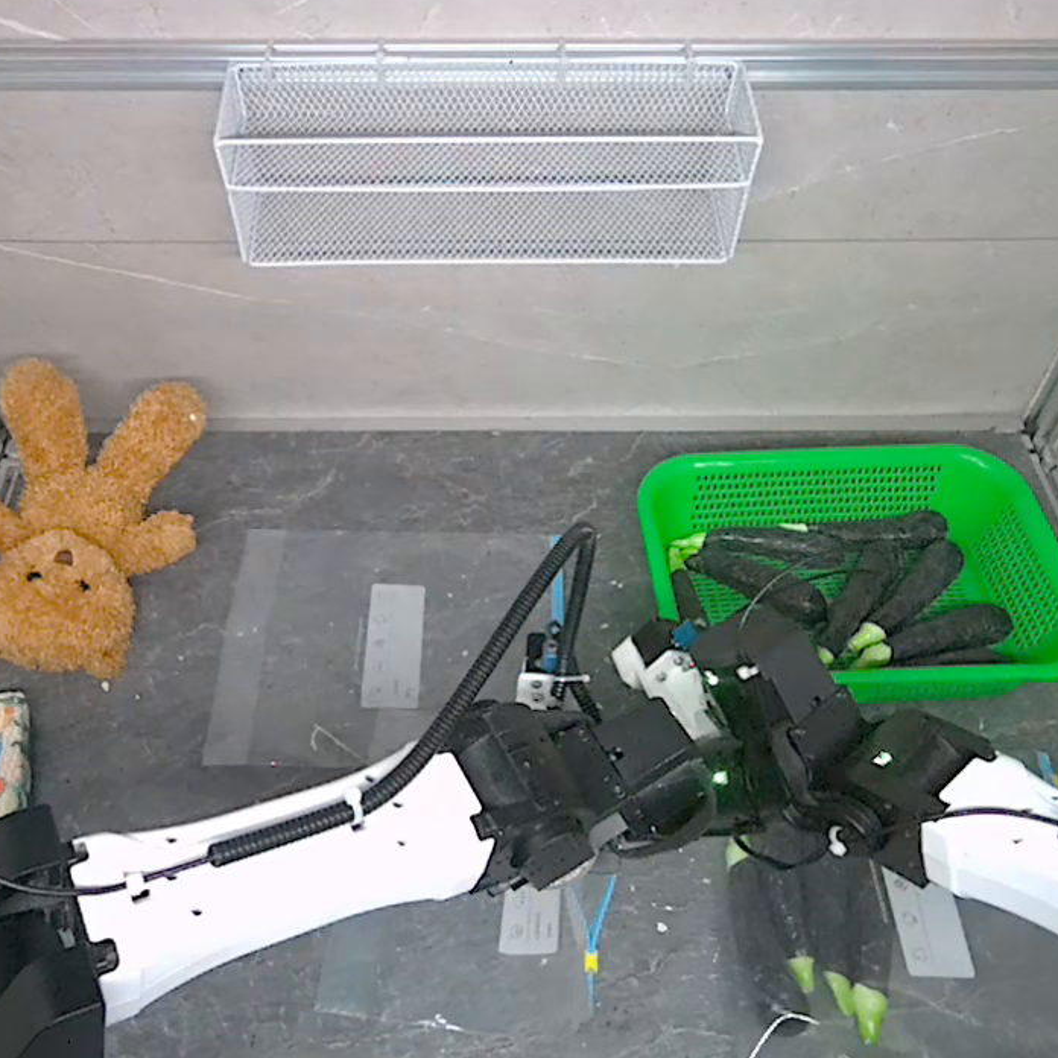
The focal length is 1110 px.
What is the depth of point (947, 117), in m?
0.995
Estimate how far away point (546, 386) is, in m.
1.234
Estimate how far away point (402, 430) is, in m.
1.225
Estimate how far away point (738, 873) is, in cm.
88.4
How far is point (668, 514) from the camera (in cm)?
106.4
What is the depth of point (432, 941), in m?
0.875
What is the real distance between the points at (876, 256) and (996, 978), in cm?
66.3
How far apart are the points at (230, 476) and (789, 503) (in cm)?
58.5
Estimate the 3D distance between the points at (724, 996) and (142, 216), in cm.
85.7
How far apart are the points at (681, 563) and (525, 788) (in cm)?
58.6
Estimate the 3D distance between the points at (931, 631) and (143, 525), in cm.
74.6
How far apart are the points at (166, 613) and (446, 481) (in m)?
0.321
